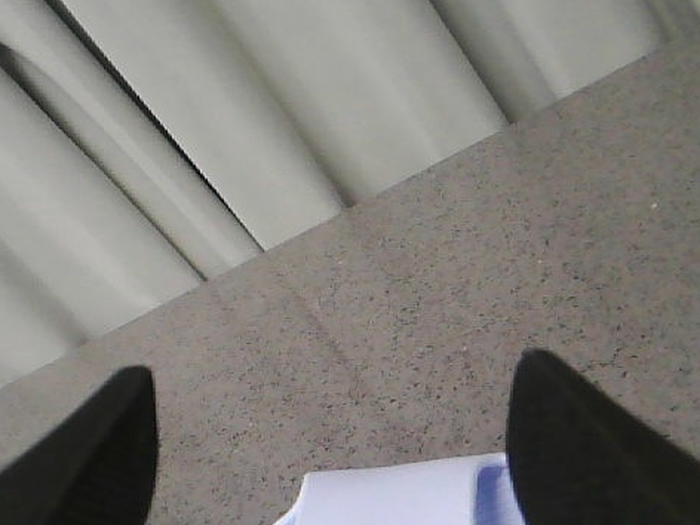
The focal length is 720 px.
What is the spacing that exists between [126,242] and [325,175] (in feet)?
0.703

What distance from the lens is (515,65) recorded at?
0.621 m

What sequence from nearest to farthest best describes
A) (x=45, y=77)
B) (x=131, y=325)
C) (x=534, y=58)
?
1. (x=534, y=58)
2. (x=45, y=77)
3. (x=131, y=325)

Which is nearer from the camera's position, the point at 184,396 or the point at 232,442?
the point at 232,442

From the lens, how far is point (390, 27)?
589 millimetres

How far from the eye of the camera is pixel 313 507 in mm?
319

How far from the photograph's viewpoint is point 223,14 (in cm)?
63.3

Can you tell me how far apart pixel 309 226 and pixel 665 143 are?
0.332 metres

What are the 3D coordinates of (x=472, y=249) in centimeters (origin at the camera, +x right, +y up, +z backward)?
(8.7, 0.9, -51.6)

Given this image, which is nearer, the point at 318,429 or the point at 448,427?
the point at 448,427

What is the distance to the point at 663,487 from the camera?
0.255 feet

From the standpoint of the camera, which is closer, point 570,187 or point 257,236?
point 570,187

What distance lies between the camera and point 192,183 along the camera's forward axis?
2.250 ft

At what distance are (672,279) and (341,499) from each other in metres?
0.207

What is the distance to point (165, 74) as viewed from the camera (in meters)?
0.621

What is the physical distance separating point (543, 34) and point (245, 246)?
1.116ft

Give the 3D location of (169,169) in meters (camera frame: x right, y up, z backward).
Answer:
(-0.170, 0.087, -0.675)

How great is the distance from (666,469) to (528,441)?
29 millimetres

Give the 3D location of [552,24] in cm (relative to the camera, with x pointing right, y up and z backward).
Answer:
(16.4, 19.3, -58.3)

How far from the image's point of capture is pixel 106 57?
0.630 metres

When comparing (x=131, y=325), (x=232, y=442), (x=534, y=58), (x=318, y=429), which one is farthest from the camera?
(x=131, y=325)

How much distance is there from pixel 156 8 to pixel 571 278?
1.320 ft

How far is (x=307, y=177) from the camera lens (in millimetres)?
676
